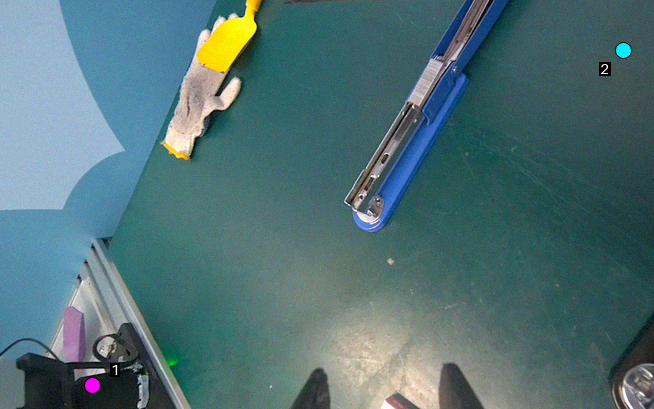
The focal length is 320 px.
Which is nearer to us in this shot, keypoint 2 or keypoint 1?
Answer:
keypoint 2
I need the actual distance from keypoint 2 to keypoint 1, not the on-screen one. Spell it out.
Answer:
fifty-eight centimetres
